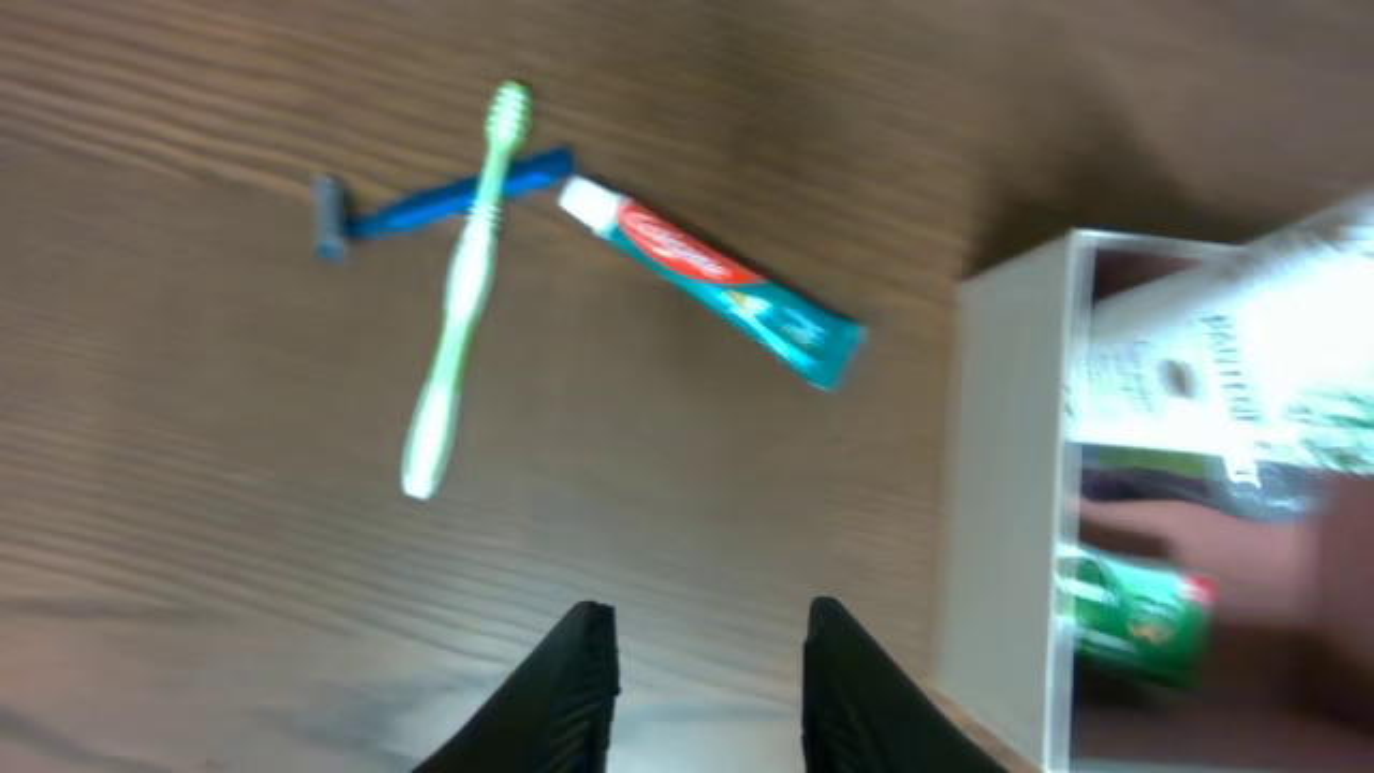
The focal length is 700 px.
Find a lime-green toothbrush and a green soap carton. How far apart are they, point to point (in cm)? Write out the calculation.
Lime-green toothbrush: pixel (507, 119), depth ≈ 32.2 cm
Green soap carton: pixel (1132, 602), depth ≈ 30.1 cm
Difference across the image ≈ 35.3 cm
Depth difference = 32.2 - 30.1 = 2.1 cm
Total distance = √(difference across the image² + depth difference²) = √(35.3² + 2.1²) = 35.4 cm
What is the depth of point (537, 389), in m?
0.315
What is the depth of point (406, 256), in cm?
31.4
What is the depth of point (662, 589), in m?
0.314
